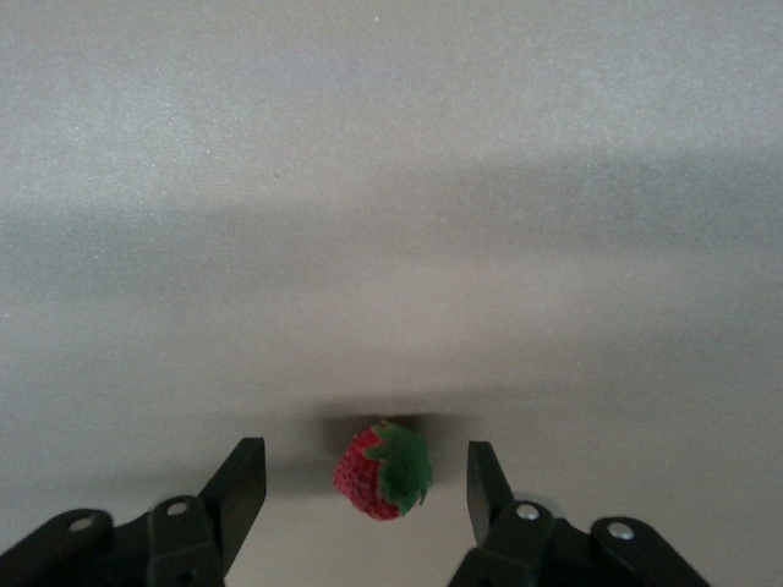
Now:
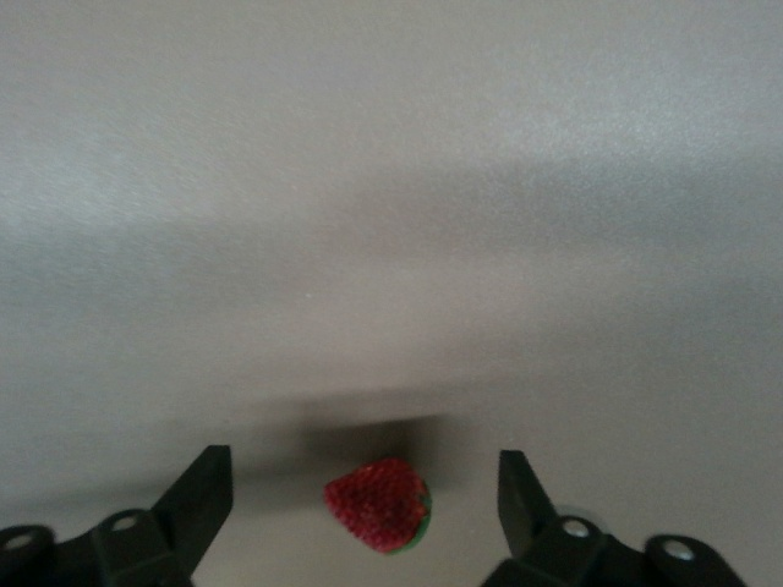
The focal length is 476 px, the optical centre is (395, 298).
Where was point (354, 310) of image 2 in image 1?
[429, 36]
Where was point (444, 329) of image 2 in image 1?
[534, 67]
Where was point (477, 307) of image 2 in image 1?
[576, 39]
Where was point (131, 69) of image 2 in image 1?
out of view
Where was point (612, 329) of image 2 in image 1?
[741, 76]
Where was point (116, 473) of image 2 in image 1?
[156, 232]
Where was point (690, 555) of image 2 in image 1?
on the gripper
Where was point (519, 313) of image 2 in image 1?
[626, 50]
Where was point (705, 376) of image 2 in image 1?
out of view
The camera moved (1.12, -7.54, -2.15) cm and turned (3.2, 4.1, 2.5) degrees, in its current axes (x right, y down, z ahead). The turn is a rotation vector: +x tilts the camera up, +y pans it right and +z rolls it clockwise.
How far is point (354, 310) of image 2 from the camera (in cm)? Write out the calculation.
Same point in image 1: (429, 36)
Lens distortion: small
With the camera's turn undone = (429, 36) rotated by (-3.2, -4.1, -2.5) degrees = (384, 70)
Disparity in y = 70 - 310 = -240 px
Pixels from centre = 70 - 298 = -228 px
Depth = (focal length * move down - pixels from centre * move ahead) / disparity = (476 * (-7.54) - (-228) * (-2.15)) / (-240) = (-3589.04 - 490.2) / (-240) = -4079.24 / (-240) = 17.0 cm
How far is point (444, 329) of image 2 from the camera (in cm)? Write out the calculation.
Same point in image 1: (534, 67)
Lens distortion: small
With the camera's turn undone = (534, 67) rotated by (-3.2, -4.1, -2.5) degrees = (486, 98)
Disparity in y = 98 - 329 = -231 px
Pixels from centre = 98 - 298 = -200 px
Depth = (focal length * move down - pixels from centre * move ahead) / disparity = (476 * (-7.54) - (-200) * (-2.15)) / (-231) = (-3589.04 - 430) / (-231) = -4019.04 / (-231) = 17.4 cm
